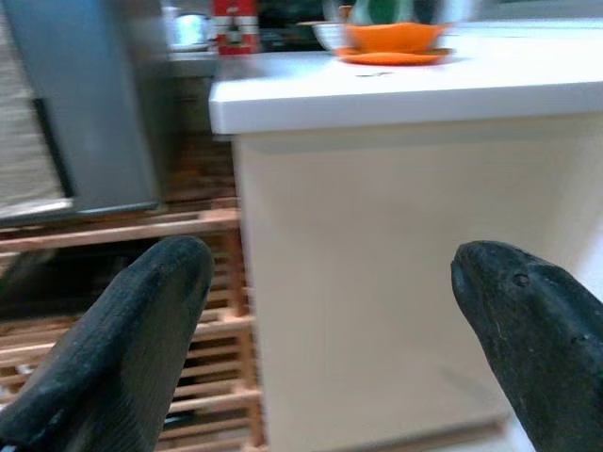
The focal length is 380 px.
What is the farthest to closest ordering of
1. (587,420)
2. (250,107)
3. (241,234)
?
(241,234)
(250,107)
(587,420)

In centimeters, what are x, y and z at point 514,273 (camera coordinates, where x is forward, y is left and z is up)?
(7.6, -4.3, -1.1)

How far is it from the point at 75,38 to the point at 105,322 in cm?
44.6

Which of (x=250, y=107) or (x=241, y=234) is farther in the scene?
(x=241, y=234)

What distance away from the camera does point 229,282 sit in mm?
586

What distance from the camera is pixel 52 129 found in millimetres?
429

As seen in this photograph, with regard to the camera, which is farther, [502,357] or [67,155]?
[67,155]

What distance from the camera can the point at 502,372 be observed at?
0.081 metres

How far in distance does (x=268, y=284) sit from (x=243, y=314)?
0.366 ft

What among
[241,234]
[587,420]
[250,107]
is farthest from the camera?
[241,234]

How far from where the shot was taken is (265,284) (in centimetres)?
54.2

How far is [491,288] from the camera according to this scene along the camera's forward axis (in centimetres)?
8.3

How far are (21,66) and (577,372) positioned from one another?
0.508 m

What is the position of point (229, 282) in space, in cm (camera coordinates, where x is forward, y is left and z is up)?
(58.4, 10.9, -9.5)

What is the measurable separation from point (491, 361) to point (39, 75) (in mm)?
488

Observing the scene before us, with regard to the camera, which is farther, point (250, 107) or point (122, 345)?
point (250, 107)

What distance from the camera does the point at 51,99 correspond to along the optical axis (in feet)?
1.364

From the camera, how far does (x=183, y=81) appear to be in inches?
32.00

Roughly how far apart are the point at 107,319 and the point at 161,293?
0.039ft

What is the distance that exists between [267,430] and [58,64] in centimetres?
69.5

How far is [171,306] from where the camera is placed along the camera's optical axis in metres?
0.078

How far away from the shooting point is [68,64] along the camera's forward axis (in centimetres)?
40.6

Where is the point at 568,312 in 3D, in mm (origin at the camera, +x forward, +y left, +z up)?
(64, -46, -16)
